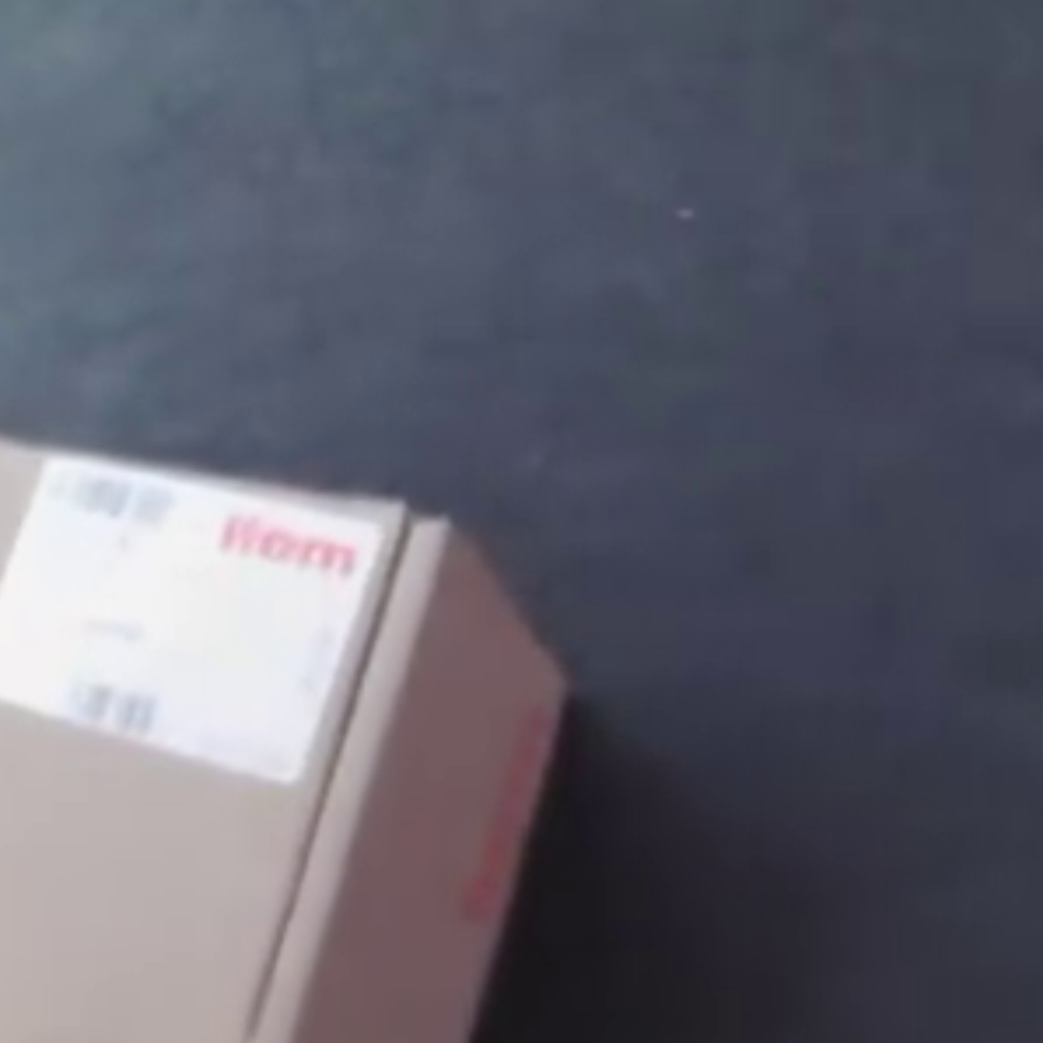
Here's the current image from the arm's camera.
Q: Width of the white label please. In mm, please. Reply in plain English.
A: A grasp on the white label requires a jaw opening of about 47 millimetres.
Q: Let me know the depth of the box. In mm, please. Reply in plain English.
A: The range from the camera to the box is 308 millimetres.
